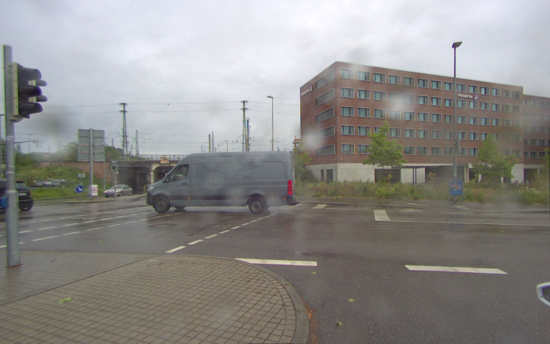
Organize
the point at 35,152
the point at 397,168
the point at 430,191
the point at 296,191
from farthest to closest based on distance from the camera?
the point at 35,152 → the point at 397,168 → the point at 430,191 → the point at 296,191

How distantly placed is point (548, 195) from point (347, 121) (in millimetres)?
33110

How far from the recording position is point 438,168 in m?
45.0

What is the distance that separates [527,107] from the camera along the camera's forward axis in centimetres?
6868

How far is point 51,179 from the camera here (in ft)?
128

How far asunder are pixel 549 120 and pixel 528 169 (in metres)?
14.5

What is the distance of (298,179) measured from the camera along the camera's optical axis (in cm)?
1172

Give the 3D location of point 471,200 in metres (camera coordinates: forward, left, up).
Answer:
(16.16, -11.11, -1.43)

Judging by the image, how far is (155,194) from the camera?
12444mm

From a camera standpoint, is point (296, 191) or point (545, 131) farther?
point (545, 131)

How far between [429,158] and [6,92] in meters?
58.8

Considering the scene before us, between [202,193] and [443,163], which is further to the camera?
[443,163]

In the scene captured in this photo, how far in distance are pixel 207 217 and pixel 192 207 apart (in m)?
0.79

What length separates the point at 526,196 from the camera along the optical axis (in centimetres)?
1565

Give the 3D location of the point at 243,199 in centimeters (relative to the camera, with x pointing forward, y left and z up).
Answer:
(1205, 145, -106)

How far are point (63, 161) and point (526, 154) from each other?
98679 millimetres

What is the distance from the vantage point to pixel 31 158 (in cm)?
5709

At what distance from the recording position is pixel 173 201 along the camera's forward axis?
12491 millimetres

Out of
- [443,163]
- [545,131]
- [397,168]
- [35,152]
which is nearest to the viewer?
[443,163]

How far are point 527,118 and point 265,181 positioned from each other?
84.6m

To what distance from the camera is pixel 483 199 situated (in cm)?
1574

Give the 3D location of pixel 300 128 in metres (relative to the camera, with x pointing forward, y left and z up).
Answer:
(59.82, -4.95, 9.32)

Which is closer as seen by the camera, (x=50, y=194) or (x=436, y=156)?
(x=50, y=194)
